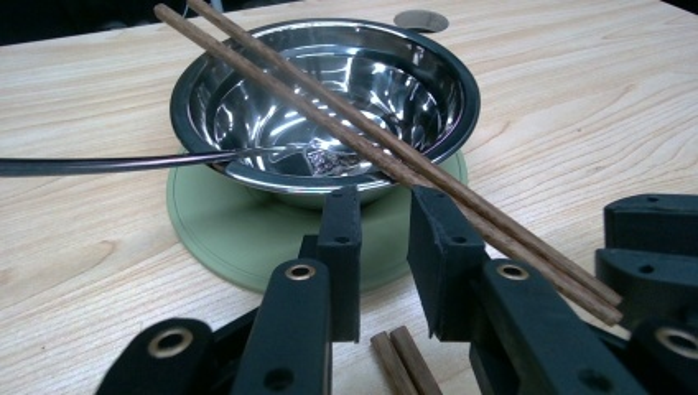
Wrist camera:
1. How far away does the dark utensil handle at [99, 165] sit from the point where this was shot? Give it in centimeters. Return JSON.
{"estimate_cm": 9.1}
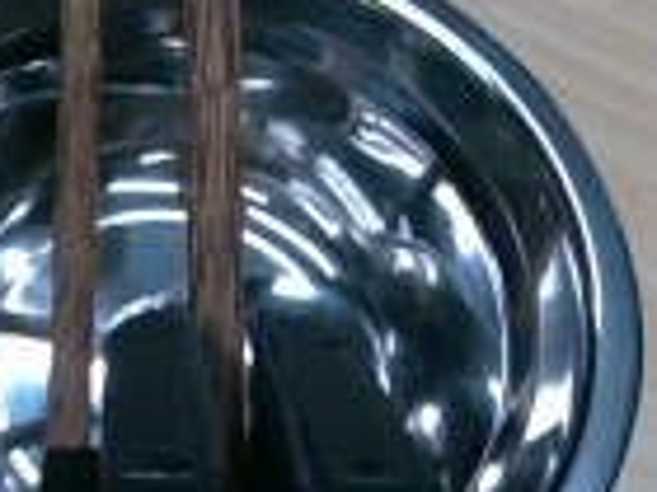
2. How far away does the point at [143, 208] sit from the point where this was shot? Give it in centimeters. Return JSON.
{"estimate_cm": 20.1}
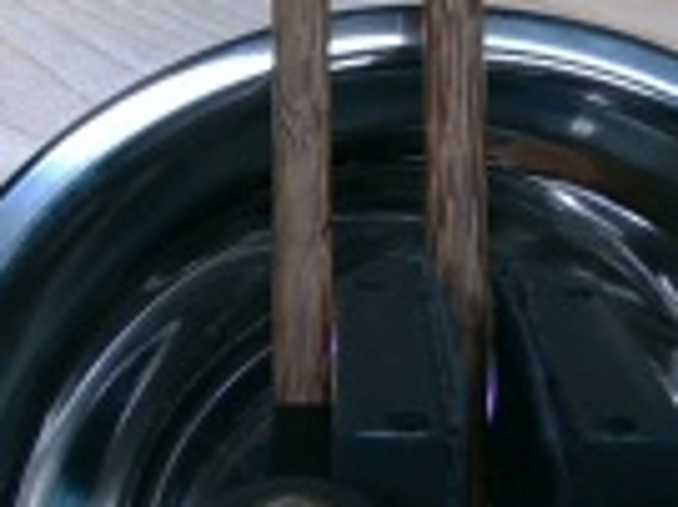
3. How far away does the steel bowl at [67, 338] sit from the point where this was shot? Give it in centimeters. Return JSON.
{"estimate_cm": 13.7}
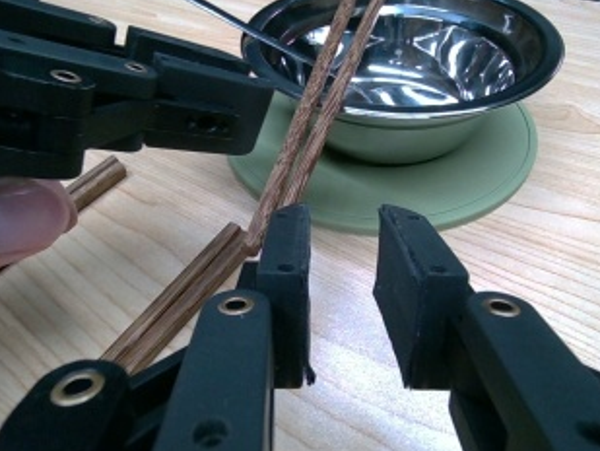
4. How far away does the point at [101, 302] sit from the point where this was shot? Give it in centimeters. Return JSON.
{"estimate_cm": 16.1}
